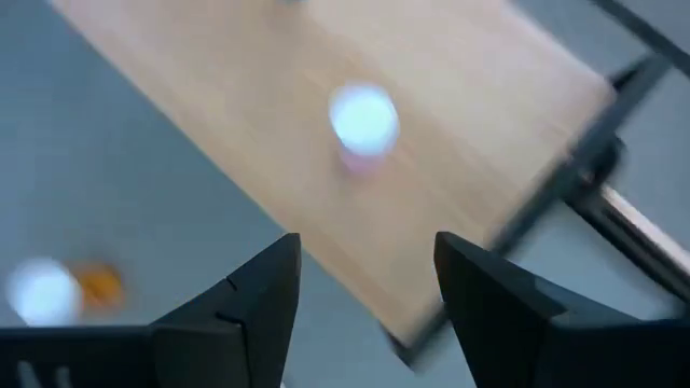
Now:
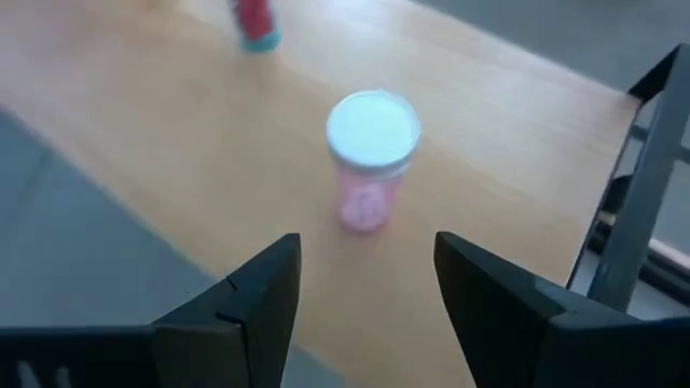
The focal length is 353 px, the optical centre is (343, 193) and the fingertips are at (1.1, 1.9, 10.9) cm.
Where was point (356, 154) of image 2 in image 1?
[346, 136]
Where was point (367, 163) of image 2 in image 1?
[354, 143]
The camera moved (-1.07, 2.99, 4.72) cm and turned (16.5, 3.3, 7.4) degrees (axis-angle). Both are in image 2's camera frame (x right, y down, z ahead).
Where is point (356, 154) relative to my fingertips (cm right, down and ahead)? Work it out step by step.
Same point in image 1: (346, 136)
Lens distortion: small
With the camera's turn undone = (346, 136) rotated by (-16.5, -3.3, -7.4) degrees = (325, 240)
Shift in y = 240 - 154 = 86 px
Pixels from centre = 240 - 193 = 47 px
Depth = (focal length · move down - pixels from centre · move ahead) / shift = (353 · 2.99 - 47 · 4.72) / 86 = (1055.47 - 221.84) / 86 = 833.63 / 86 = 9.7 cm
Right of the camera = (x - centre x) · depth / focal length = (356 - 343) · 9.7 / 353 = 0.4 cm
Down from the camera = (y - centre y) · depth / focal length = (154 - 193) · 9.7 / 353 = -1.1 cm
Offset = (right, down, depth) - fingertips = (0.4, -1.1, 9.7) - (1.1, 1.9, 10.9) = (-0.7, -3.0, -1.2) cm
Is that point where the fingertips would close? no
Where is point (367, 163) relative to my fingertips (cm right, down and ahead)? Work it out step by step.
Same point in image 1: (354, 143)
Lens distortion: small
With the camera's turn undone = (354, 143) rotated by (-16.5, -3.3, -7.4) degrees = (334, 245)
Shift in y = 245 - 163 = 82 px
Pixels from centre = 245 - 193 = 52 px
Depth = (focal length · move down - pixels from centre · move ahead) / shift = (353 · 2.99 - 52 · 4.72) / 82 = (1055.47 - 245.44) / 82 = 810.03 / 82 = 9.9 cm
Right of the camera = (x - centre x) · depth / focal length = (367 - 343) · 9.9 / 353 = 0.7 cm
Down from the camera = (y - centre y) · depth / focal length = (163 - 193) · 9.9 / 353 = -0.8 cm
Offset = (right, down, depth) - fingertips = (0.7, -0.8, 9.9) - (1.1, 1.9, 10.9) = (-0.4, -2.7, -1.0) cm
Is that point where the fingertips would close? no
